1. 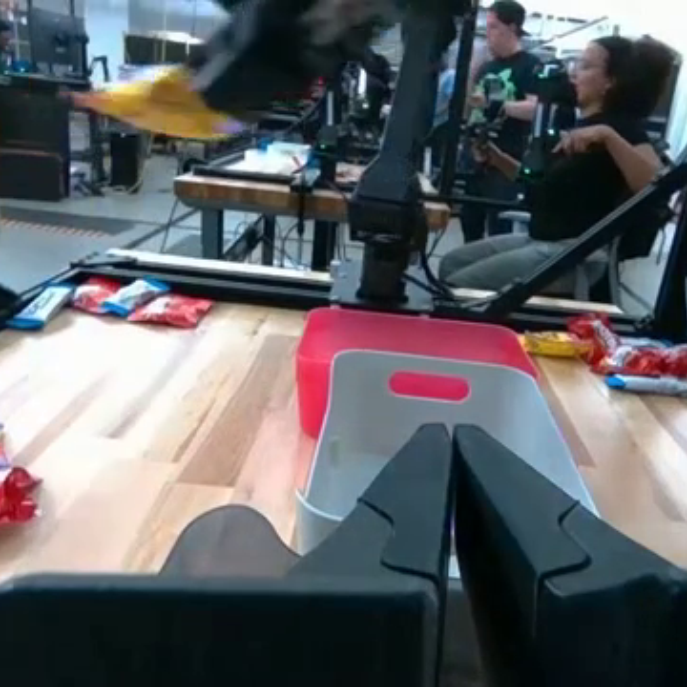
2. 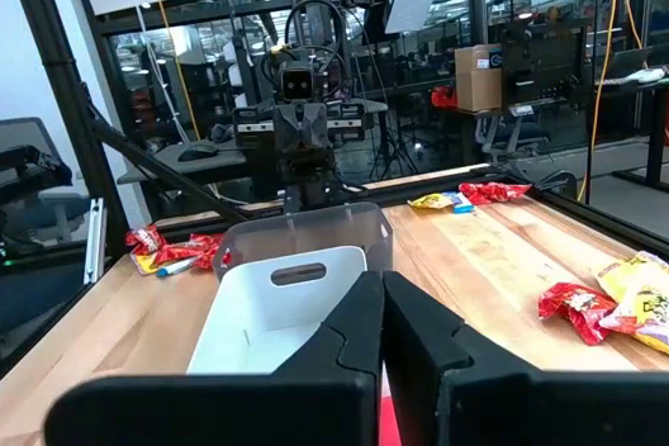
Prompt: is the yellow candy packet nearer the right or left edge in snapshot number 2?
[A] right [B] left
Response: [A]

